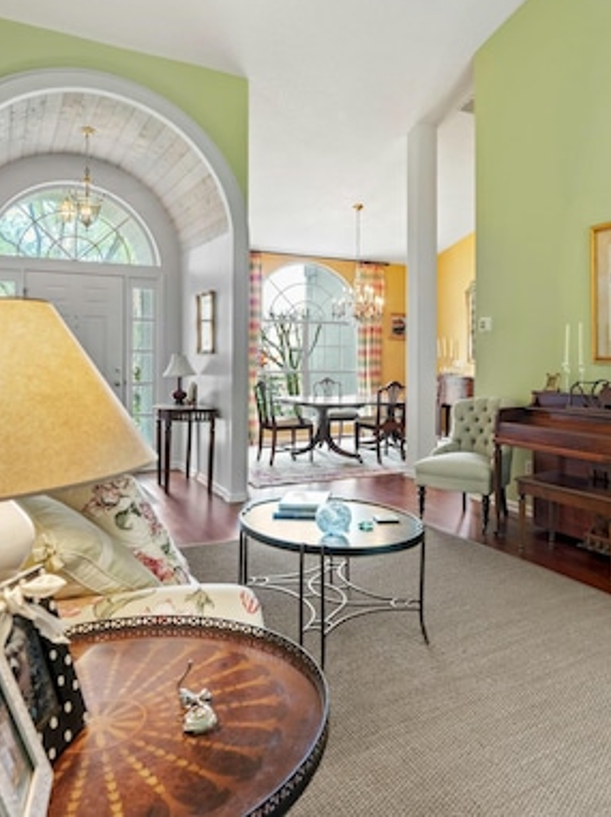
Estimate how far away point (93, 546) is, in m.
1.69
